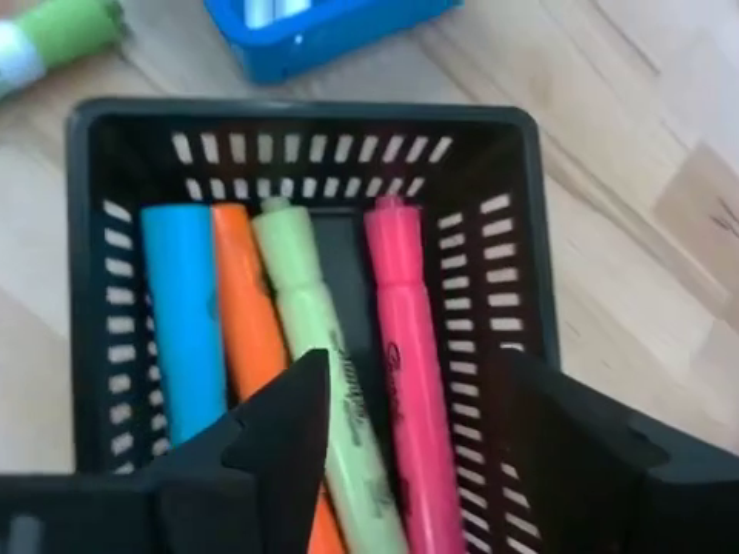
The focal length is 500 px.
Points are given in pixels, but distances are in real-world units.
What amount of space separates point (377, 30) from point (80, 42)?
93mm

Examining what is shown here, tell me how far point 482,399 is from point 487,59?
0.128 metres

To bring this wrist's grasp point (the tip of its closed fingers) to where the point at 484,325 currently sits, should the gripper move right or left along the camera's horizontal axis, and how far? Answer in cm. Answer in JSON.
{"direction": "right", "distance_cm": 2.4}

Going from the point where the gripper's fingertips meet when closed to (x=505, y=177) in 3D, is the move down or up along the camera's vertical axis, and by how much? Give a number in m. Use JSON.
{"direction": "up", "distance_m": 0.047}

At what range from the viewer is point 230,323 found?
14.1 cm

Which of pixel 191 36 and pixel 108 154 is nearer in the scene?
pixel 108 154

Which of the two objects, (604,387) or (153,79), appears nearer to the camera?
(153,79)

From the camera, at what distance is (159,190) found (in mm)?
137

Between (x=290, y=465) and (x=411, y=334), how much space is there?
94 mm

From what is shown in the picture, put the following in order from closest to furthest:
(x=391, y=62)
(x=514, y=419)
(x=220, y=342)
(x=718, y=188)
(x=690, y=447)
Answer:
(x=690, y=447) → (x=514, y=419) → (x=220, y=342) → (x=391, y=62) → (x=718, y=188)

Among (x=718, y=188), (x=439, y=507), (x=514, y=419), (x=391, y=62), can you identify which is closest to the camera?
(x=514, y=419)

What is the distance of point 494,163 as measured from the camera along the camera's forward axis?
0.463 ft

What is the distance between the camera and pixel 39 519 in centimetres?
3.6

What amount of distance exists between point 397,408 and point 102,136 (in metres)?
0.112

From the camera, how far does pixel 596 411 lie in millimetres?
74

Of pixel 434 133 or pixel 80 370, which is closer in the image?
pixel 80 370

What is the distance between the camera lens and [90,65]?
16.1 centimetres

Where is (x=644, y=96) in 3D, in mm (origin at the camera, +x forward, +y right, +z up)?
(208, 114, 75)

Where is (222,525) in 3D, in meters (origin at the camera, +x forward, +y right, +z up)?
(0.048, -0.014, -0.024)

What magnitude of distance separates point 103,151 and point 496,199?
101 mm

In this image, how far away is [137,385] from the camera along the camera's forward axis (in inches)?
4.77

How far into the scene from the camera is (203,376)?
0.419ft

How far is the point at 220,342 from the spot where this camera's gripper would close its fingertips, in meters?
0.056

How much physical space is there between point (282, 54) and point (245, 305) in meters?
0.072

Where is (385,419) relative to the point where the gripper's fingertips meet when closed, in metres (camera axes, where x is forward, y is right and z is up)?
(0.061, -0.004, -0.029)

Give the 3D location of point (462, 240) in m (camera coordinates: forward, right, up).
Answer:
(0.160, 0.030, 0.011)

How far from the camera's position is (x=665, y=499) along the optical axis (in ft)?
0.178
